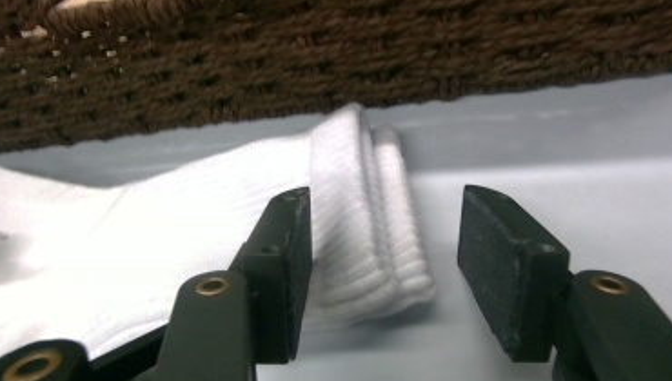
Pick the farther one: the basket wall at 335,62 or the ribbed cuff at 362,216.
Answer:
basket wall
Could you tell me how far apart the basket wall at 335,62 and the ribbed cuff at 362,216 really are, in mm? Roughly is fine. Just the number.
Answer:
77
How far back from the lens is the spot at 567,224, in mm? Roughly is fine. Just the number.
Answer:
107
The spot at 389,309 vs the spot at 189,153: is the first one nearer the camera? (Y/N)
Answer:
Y
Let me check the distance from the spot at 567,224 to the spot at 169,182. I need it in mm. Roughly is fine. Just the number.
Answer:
138
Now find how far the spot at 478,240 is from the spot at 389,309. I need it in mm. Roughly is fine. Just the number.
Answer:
26
